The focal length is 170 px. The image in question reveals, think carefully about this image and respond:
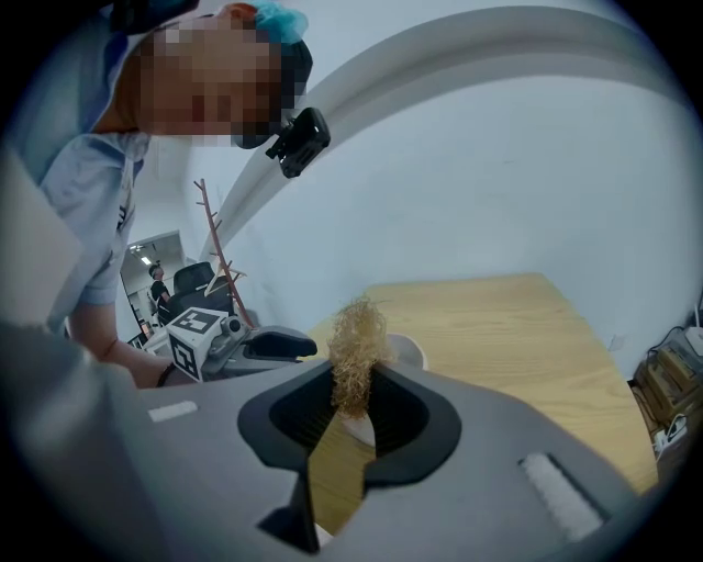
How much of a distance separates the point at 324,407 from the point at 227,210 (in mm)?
1426

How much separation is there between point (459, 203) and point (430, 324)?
14.16 inches

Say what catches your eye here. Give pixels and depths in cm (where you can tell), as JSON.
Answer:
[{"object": "cup", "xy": [411, 352]}, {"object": "coat stand", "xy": [221, 250]}, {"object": "scrubber", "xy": [357, 352], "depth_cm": 9.0}]

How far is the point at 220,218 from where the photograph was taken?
1088 mm

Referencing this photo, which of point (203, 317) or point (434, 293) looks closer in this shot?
point (203, 317)

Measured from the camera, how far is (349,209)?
0.60m

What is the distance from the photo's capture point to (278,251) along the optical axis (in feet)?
3.10

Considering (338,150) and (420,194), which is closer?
(420,194)

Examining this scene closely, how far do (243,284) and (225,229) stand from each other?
56.5 cm

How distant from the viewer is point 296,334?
20.9 centimetres

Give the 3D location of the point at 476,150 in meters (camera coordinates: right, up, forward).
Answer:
(0.337, 0.350, 0.326)

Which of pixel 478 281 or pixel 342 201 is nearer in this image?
pixel 478 281

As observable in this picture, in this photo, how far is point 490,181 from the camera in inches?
13.37

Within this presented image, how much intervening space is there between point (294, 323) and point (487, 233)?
1206 millimetres

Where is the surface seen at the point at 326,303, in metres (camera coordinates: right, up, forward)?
(-0.144, -0.138, 0.870)

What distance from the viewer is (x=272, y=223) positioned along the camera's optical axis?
878 mm

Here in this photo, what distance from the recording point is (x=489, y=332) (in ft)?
0.75

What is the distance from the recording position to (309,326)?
1.06 m
